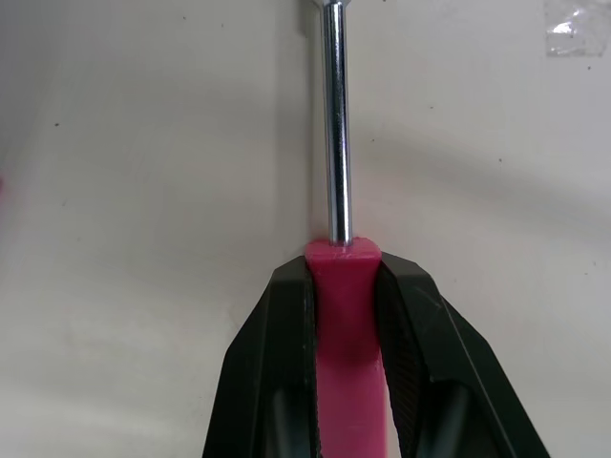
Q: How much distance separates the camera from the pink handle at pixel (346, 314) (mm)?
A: The pink handle at pixel (346, 314) sits 90 mm from the camera.
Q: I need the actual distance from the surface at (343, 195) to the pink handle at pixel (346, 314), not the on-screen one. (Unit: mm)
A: From the surface at (343, 195) to the pink handle at pixel (346, 314) it is 29 mm.
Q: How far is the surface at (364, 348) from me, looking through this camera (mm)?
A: Seen from the camera, the surface at (364, 348) lies at a depth of 92 mm.
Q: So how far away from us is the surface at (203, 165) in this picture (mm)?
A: The depth of the surface at (203, 165) is 93 mm.
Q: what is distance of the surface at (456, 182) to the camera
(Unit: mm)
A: From the look of it, the surface at (456, 182) is 95 mm from the camera.
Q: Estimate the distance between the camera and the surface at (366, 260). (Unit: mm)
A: The camera sees the surface at (366, 260) at a depth of 88 mm.
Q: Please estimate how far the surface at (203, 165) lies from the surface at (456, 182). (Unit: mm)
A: In the real scene, the surface at (203, 165) and the surface at (456, 182) are separated by 64 mm, point to point.
